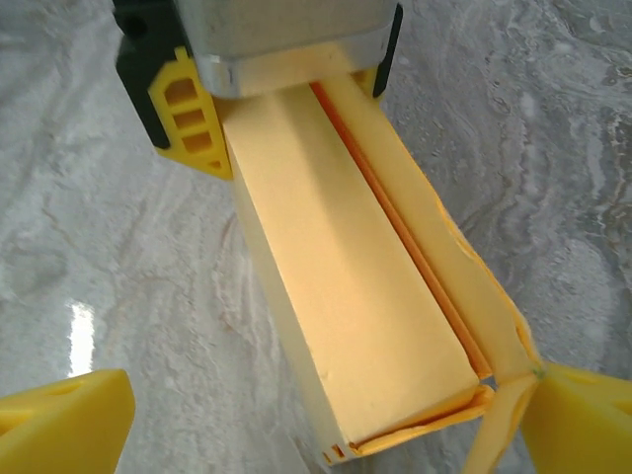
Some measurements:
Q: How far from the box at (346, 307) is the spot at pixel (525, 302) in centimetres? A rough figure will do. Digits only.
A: 17
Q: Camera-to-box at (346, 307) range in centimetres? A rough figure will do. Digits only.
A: 11
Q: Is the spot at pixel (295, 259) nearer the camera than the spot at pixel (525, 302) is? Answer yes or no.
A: yes
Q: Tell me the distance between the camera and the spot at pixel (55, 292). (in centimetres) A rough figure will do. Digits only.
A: 21
